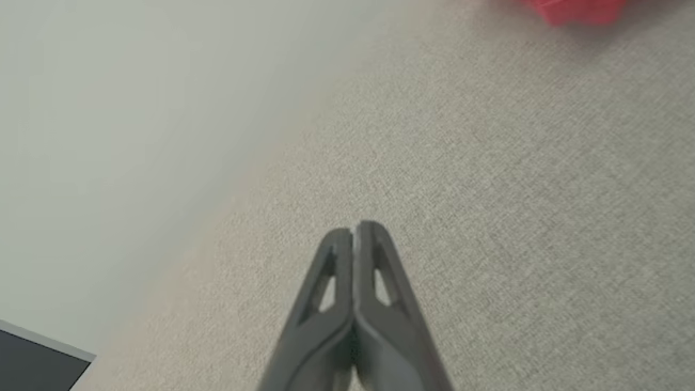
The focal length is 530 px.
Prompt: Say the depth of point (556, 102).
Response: ~22.4 centimeters.

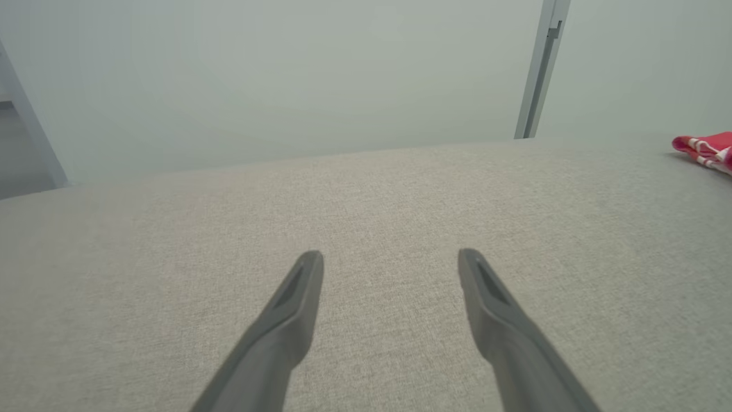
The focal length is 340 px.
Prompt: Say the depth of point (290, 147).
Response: ~68.9 centimeters.

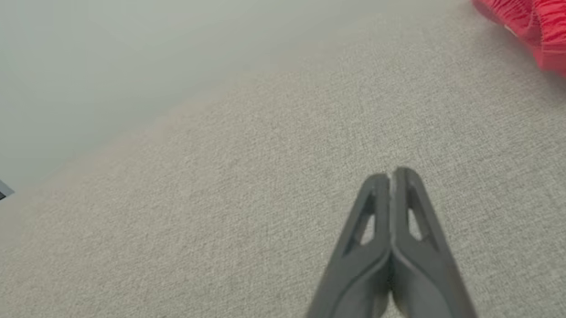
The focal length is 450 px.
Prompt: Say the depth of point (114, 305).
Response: ~31.5 centimeters.

